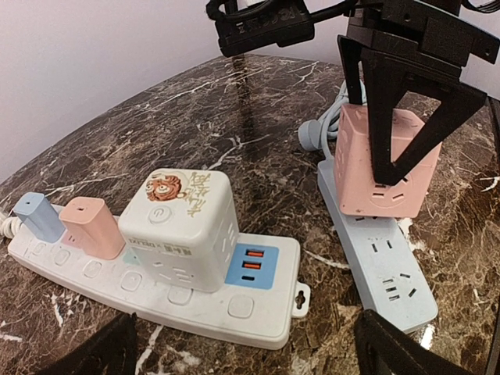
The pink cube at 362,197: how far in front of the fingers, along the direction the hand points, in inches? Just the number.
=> 3.2
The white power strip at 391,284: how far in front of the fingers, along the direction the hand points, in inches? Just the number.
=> 2.0
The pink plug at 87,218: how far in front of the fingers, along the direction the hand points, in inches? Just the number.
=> 3.3
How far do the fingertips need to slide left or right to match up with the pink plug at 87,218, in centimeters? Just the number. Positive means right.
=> -11.4
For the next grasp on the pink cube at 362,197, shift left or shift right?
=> right
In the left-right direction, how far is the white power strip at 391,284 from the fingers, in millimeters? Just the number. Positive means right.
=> +96
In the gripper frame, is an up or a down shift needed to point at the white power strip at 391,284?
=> down
